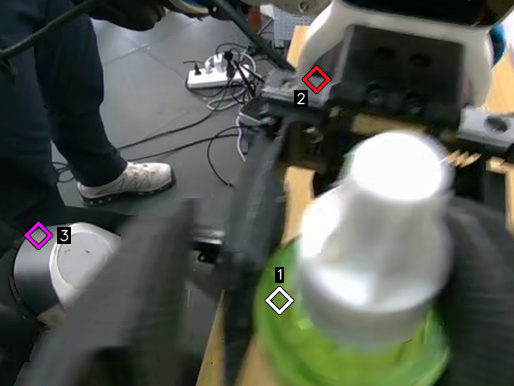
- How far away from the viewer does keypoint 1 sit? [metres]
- 0.093 metres.
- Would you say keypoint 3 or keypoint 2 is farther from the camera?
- Keypoint 3.
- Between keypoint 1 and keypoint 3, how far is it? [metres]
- 0.366 metres.
